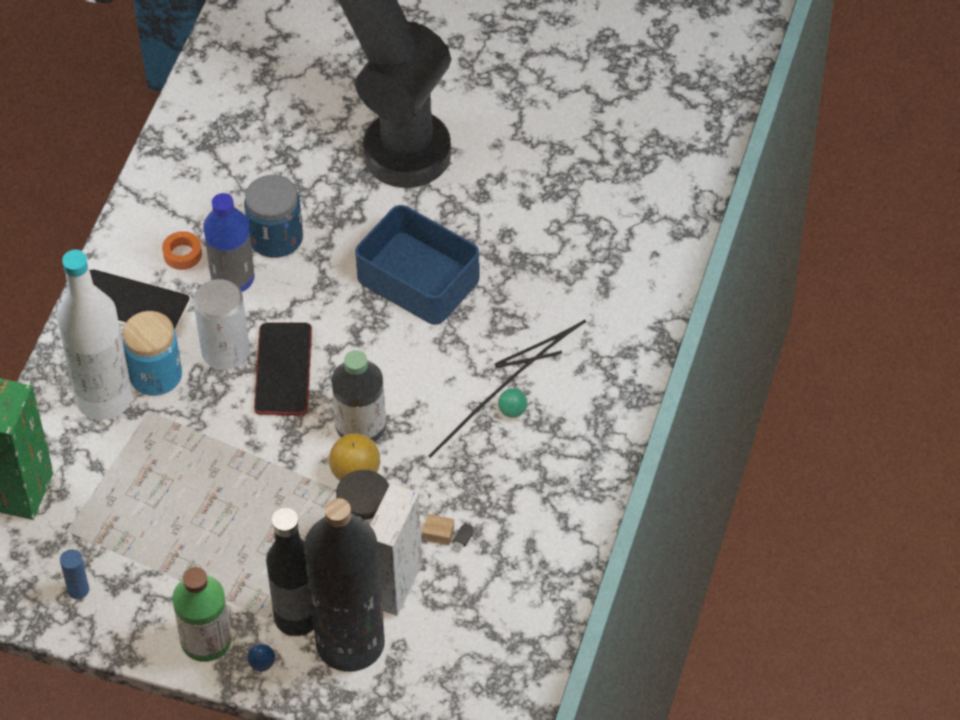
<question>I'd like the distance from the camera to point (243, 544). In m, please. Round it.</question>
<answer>Roughly 3.6 m.</answer>
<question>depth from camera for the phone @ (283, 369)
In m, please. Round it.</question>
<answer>Maybe 3.8 m.</answer>
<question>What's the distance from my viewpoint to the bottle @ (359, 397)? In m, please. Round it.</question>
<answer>Roughly 3.6 m.</answer>
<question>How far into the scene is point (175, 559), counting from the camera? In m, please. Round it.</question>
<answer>Depth: 3.6 m.</answer>
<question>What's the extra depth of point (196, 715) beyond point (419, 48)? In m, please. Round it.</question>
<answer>The gap is 0.7 m.</answer>
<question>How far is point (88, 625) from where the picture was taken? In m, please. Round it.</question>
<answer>Roughly 3.6 m from the viewpoint.</answer>
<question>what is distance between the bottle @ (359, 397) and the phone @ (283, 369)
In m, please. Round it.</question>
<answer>0.2 m</answer>
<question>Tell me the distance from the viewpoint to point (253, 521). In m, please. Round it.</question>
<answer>Around 3.7 m.</answer>
